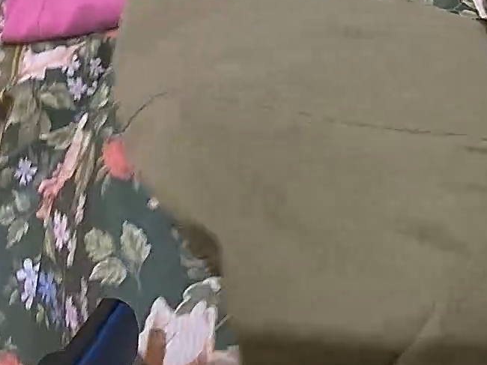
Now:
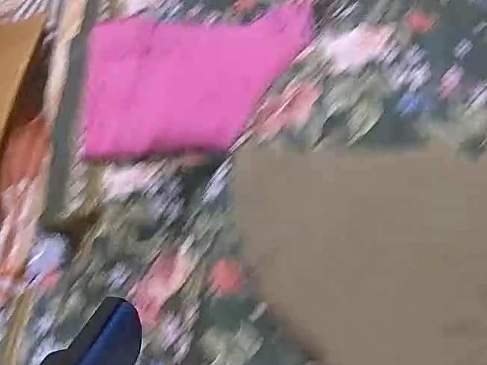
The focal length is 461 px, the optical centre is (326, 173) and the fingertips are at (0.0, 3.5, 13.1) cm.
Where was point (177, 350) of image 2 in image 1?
[68, 253]
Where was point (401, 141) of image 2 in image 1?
out of view
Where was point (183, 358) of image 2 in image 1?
[73, 262]
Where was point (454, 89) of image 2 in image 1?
out of view
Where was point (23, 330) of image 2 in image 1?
out of view
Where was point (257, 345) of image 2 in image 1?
[147, 249]
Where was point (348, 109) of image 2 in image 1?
out of view
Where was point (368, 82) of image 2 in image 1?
out of view
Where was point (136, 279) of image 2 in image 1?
[44, 175]
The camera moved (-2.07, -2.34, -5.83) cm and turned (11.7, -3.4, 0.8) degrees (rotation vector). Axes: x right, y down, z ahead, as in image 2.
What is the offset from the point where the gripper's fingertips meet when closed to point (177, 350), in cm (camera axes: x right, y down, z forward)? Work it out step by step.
Same point in image 1: (68, 253)
Lens distortion: too large to triangulate
Estimated depth: about 23.1 cm
Right of the camera: about -8.2 cm
Down from the camera: about 9.7 cm
From the fingertips = (right, down, depth) - fingertips = (-8.2, 9.7, 23.1) - (0.0, 3.5, 13.1) = (-8.2, 6.2, 10.0) cm
Between the fingers? no
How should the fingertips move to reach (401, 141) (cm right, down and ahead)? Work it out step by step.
Same point in image 1: out of view, so can't triangulate
Estimated depth: about 29.1 cm
Right of the camera = (x - centre x) * depth / focal length = (401 - 326) * 29.1 / 461 = 4.7 cm
Down from the camera = (y - centre y) * depth / focal length = (141 - 173) * 29.1 / 461 = -2.0 cm
From the fingertips = (right, down, depth) - fingertips = (4.7, -2.0, 29.1) - (0.0, 3.5, 13.1) = (4.7, -5.5, 16.0) cm
Between the fingers? no
